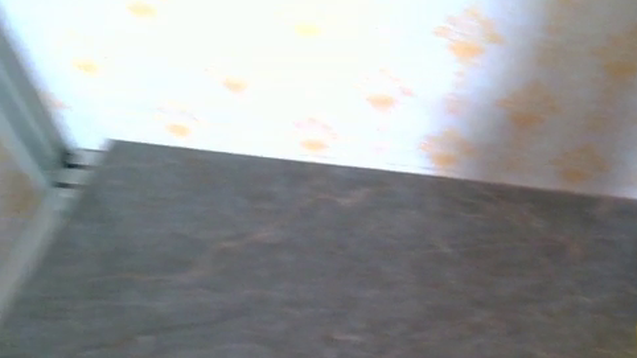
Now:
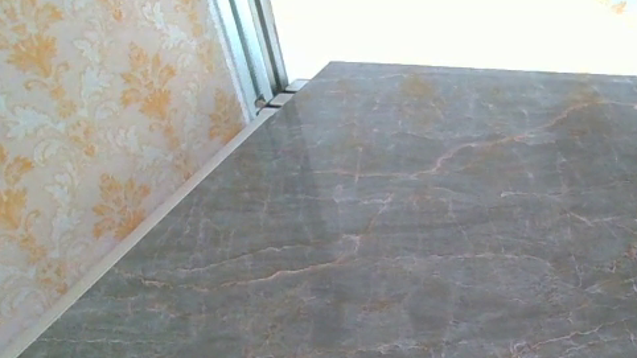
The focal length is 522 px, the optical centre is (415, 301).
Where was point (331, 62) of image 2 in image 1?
[109, 141]
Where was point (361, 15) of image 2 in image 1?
[129, 112]
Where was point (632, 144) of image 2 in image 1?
[331, 241]
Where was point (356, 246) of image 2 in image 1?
[146, 345]
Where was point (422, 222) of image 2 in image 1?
[190, 321]
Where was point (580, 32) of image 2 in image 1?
[304, 138]
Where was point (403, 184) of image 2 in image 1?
[176, 286]
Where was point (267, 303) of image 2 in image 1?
out of view
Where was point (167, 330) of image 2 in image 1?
out of view
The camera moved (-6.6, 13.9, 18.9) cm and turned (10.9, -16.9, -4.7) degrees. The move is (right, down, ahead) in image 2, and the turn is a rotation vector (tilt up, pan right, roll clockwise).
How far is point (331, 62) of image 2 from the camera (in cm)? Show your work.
Match in image 1: (109, 141)
Lens distortion: small
Without the rotation = (109, 141) rotated by (-10.9, 16.9, 4.7) degrees = (305, 242)
Parallax in y = 242 - 62 = 180 px
Pixels from centre = 242 - 301 = -59 px
Depth = (focal length · move down - pixels from centre · move ahead) / parallax = (522 · 13.9 - (-59) · 18.9) / 180 = (7255.8 - (-1115.1)) / 180 = 8370.9 / 180 = 46.5 cm
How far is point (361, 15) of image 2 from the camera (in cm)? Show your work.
Match in image 1: (129, 112)
Lens distortion: small
Without the rotation = (129, 112) rotated by (-10.9, 16.9, 4.7) degrees = (324, 218)
Parallax in y = 218 - 15 = 203 px
Pixels from centre = 218 - 301 = -83 px
Depth = (focal length · move down - pixels from centre · move ahead) / parallax = (522 · 13.9 - (-83) · 18.9) / 203 = (7255.8 - (-1568.7)) / 203 = 8824.5 / 203 = 43.5 cm
